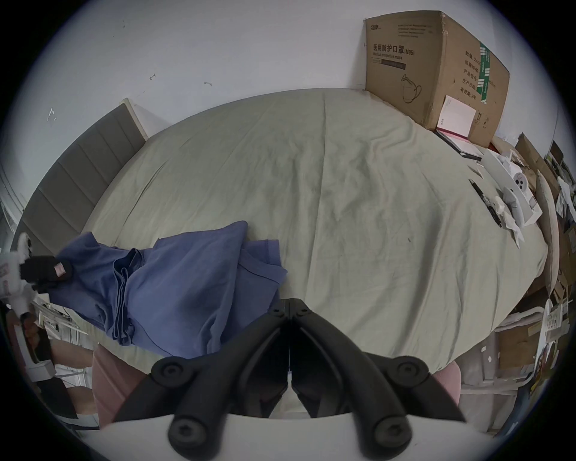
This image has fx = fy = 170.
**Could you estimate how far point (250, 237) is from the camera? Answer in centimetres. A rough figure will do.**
around 23cm

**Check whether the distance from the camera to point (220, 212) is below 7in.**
no

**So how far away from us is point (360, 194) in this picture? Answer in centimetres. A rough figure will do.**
around 25cm

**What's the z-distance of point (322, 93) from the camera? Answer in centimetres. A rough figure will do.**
around 65cm

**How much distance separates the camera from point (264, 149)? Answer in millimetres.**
around 363mm

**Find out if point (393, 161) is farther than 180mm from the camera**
yes

